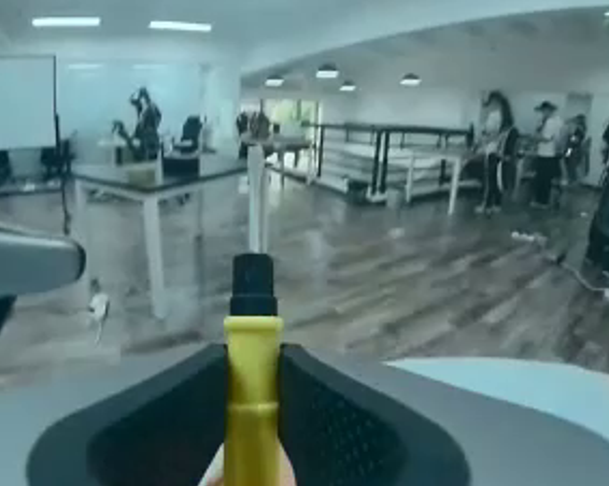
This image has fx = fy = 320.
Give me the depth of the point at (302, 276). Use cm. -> Roughly 229.9 centimetres from the viewpoint.
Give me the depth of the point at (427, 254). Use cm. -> Roughly 272.6 centimetres from the viewpoint.
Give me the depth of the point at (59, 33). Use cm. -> Roughly 394.0 centimetres from the viewpoint.
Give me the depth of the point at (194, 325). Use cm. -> Roughly 168.0 centimetres from the viewpoint.
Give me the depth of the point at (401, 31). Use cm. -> Roughly 323.3 centimetres from the viewpoint.
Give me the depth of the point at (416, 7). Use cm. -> Roughly 299.8 centimetres from the viewpoint.
